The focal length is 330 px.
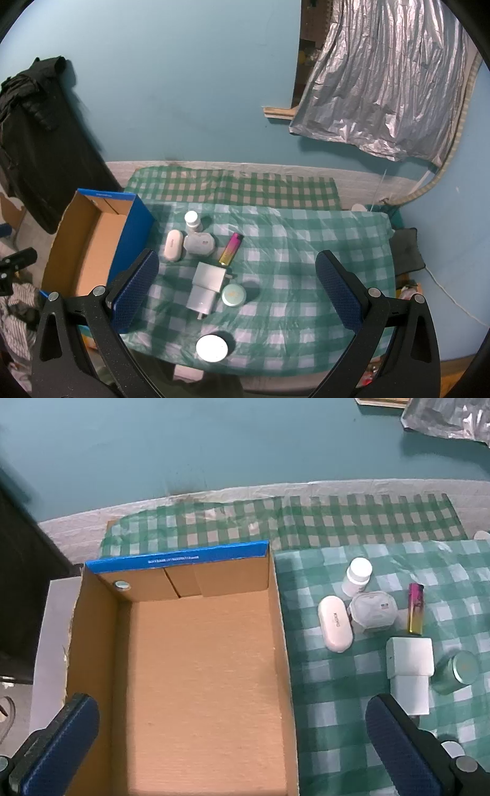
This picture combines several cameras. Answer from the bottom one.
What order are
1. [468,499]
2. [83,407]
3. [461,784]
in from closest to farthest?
[461,784] → [83,407] → [468,499]

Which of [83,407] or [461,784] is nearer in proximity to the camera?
[461,784]

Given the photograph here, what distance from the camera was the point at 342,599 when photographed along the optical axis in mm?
433

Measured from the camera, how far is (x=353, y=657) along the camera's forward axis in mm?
395

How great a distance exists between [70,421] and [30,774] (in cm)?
82.7

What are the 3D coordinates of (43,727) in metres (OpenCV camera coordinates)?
(-0.280, 0.183, 0.366)

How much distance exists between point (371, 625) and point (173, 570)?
0.255 metres

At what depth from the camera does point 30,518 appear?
0.904m

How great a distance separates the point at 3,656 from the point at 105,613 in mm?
619

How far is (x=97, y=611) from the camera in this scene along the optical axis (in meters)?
0.372

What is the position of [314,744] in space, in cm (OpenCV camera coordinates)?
(8.4, 17.3, 35.0)

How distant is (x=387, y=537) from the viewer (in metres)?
0.876

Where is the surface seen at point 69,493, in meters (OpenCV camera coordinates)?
(-0.522, -0.316, 0.843)

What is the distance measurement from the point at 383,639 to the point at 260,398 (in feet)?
1.927

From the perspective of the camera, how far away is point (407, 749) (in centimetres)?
7.8

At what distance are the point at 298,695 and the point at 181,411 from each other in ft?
2.163

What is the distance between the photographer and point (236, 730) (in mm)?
362

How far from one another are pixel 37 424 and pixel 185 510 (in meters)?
0.505

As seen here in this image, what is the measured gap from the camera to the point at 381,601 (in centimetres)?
40.5

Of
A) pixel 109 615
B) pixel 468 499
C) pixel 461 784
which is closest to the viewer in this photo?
pixel 461 784

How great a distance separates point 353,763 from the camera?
0.334m

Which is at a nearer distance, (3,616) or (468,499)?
(3,616)
